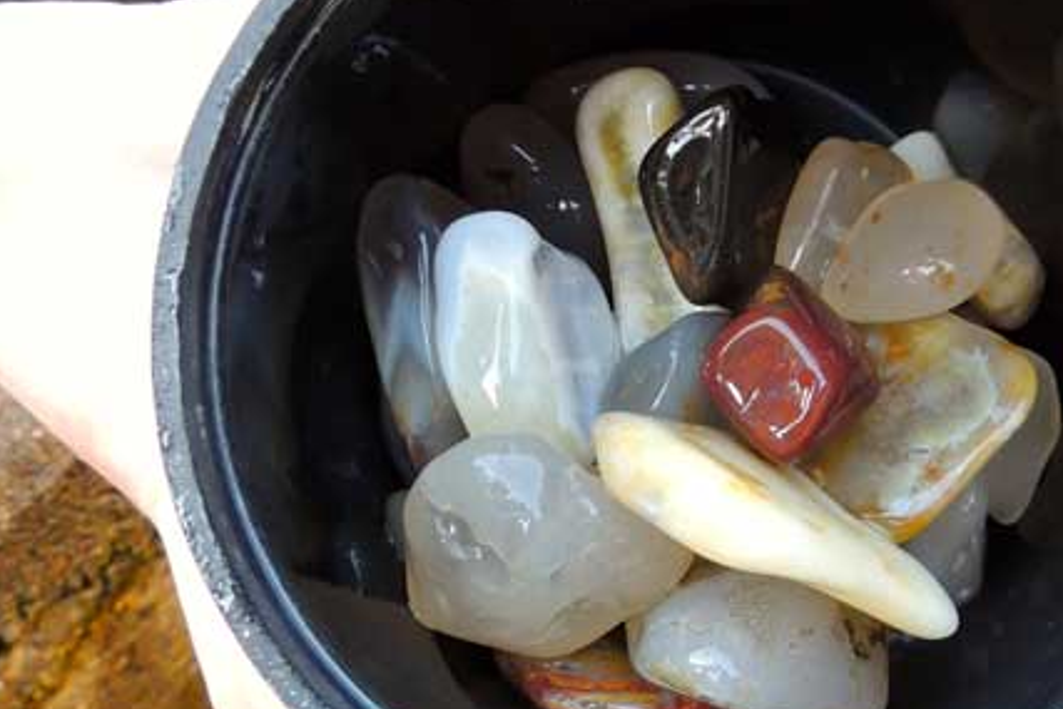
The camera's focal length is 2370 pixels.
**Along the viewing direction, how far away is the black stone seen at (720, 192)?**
Depth: 28.5cm.

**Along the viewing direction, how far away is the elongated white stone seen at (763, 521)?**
Depth: 24.7cm.

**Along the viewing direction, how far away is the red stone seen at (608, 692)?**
Depth: 26.2cm.

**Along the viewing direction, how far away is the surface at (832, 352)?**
Depth: 26.4cm.

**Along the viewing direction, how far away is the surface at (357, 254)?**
Depth: 27.6cm.

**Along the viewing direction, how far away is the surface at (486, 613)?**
Depth: 25.7cm.

